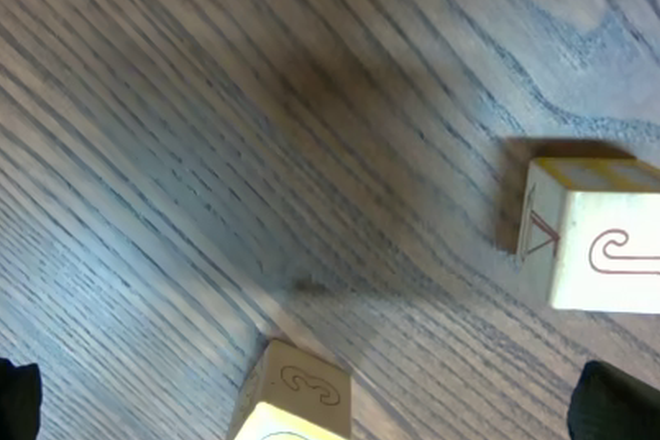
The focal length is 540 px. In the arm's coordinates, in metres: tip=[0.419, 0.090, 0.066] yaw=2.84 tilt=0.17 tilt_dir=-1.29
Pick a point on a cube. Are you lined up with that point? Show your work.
Cube: at (613, 212)
Going straight down, the gripper lands at: (303, 240)
Error right in the picture: about 0.072 m
Error up in the picture: about 0.024 m
Picture right, in the arm's axes = (cos(yaw), sin(yaw)) = (cos(2.84), sin(2.84)) = (-0.955, 0.297)
Picture up, in the arm's axes = (-sin(yaw), cos(yaw)) = (-0.297, -0.955)
Move = error right * picture right + error up * picture up = 0.072 * (-0.955, 0.297) + 0.024 * (-0.297, -0.955) = (-0.076, -0.002) m
New position = tip + move = (0.419, 0.090) + (-0.076, -0.002) = (0.343, 0.088) m
Distance to move = sqrt((-0.076)^2 + (-0.002)^2) = 0.076 m
Lined up (within 0.02 m)? 0.076 >= 0.02, so no
